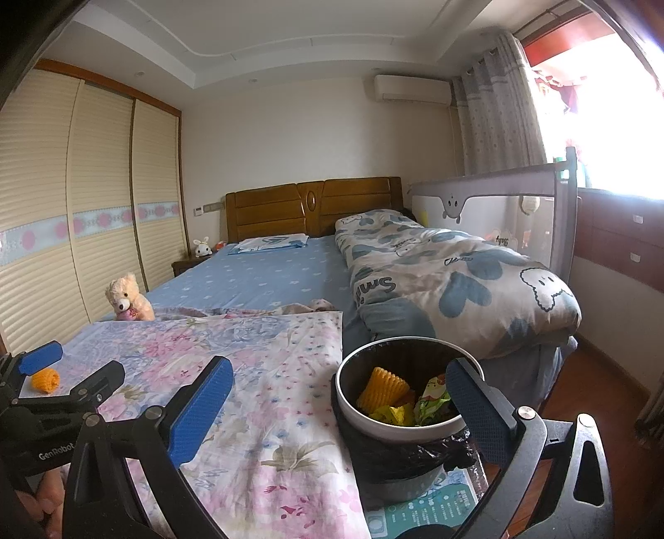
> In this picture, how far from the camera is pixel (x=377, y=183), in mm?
I'd say 2346 mm.
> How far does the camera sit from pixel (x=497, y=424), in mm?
64 mm.
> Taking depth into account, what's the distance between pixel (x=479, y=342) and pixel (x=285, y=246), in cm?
About 186.0 cm apart.
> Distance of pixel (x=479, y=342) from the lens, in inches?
About 16.9 in from the camera.
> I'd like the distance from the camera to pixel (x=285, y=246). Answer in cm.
About 209.3 cm from the camera.
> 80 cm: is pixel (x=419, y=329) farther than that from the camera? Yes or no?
no
